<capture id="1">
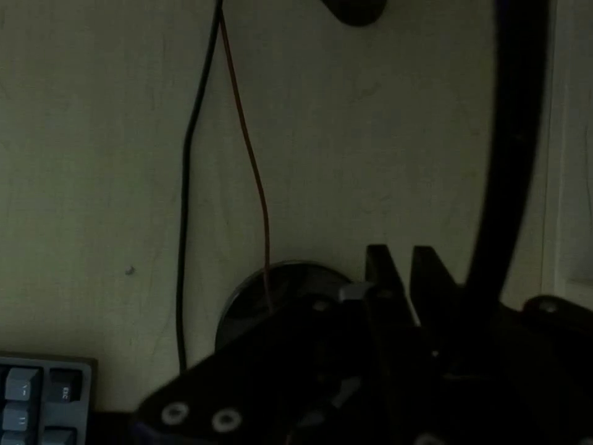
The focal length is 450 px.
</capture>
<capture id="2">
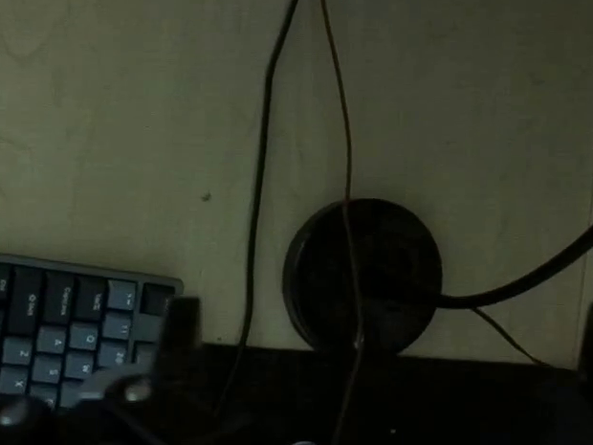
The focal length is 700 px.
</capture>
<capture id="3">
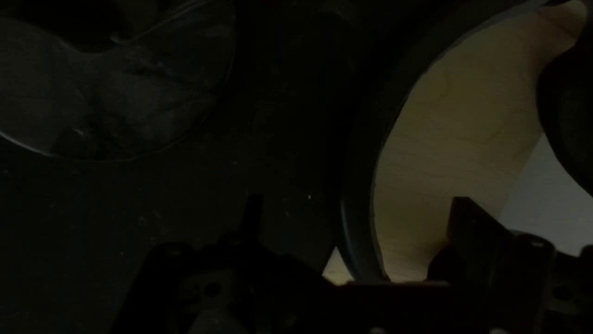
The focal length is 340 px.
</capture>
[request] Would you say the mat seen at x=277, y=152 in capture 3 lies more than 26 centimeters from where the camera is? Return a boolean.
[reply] False
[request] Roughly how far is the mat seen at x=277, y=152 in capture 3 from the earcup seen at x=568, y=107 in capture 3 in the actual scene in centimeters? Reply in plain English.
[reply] Estimated: 18.5 centimeters.
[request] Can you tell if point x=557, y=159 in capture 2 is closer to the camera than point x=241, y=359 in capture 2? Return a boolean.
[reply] False
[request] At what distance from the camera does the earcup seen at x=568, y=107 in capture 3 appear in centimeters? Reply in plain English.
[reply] 21.4 centimeters from the camera.
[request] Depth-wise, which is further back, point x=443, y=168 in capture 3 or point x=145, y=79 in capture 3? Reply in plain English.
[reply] It's point x=443, y=168 in capture 3.
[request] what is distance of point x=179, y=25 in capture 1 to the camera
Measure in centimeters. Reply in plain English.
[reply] Roughly 31.9 centimeters.
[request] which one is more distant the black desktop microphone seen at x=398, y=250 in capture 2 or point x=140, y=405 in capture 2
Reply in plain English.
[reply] The black desktop microphone seen at x=398, y=250 in capture 2.
